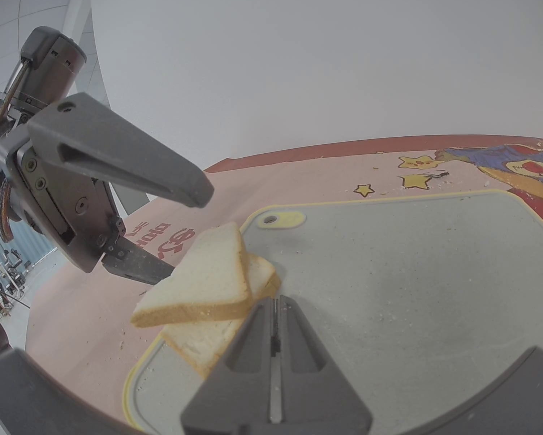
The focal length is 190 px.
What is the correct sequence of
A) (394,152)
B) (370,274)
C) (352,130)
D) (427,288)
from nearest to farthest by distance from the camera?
(427,288), (370,274), (394,152), (352,130)

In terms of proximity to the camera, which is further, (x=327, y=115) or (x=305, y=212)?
(x=327, y=115)

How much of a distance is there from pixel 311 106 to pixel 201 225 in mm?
339

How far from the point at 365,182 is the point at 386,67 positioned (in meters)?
0.27

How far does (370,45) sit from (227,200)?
0.39 metres

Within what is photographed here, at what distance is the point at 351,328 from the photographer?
73 mm

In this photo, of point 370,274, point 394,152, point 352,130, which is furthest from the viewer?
point 352,130

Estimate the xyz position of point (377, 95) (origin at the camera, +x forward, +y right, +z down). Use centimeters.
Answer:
(28.5, 20.7, -23.5)

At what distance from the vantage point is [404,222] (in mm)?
118

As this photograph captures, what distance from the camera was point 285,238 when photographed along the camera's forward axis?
0.14 m

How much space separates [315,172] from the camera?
0.27m

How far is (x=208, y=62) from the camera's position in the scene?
1.311ft

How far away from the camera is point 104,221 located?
0.11m

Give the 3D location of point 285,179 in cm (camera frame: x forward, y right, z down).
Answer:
(27.1, 2.0, -5.6)

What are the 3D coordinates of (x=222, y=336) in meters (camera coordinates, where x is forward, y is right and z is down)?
(0.072, -0.021, 0.051)

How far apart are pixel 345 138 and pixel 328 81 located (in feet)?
0.42

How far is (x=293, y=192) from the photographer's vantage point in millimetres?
222

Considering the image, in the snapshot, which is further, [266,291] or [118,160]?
[266,291]

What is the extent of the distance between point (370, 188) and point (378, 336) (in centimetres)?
15.0

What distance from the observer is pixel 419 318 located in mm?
64

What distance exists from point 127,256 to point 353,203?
19.1cm

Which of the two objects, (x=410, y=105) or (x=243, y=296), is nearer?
(x=243, y=296)

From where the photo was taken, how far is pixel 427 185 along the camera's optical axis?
0.15 metres
